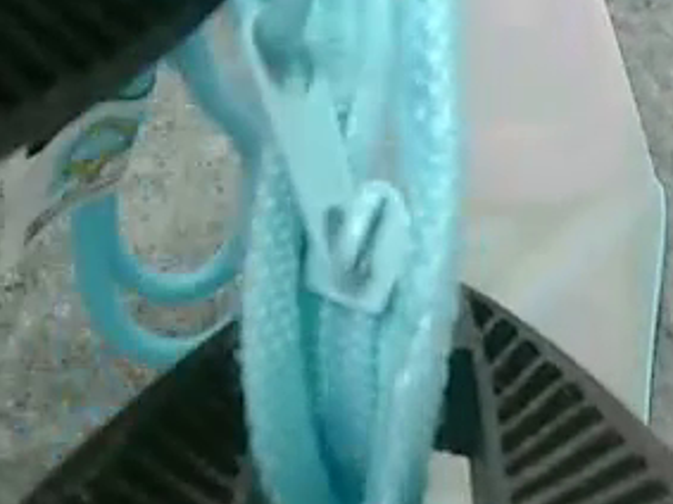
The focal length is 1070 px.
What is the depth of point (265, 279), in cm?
10.4
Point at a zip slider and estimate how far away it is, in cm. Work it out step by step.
Pixel: (355, 222)
Opposite edges: (306, 55), (373, 312)
Apparent span = √((373 − 306)² + (312 − 55)²) = 266 px
Real span ≈ 2.6 cm
Depth = focal length × real span / apparent span = 1070 × 2.6 / 266 = 10.5 cm
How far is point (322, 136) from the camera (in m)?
0.104
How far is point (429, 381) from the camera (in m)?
0.107
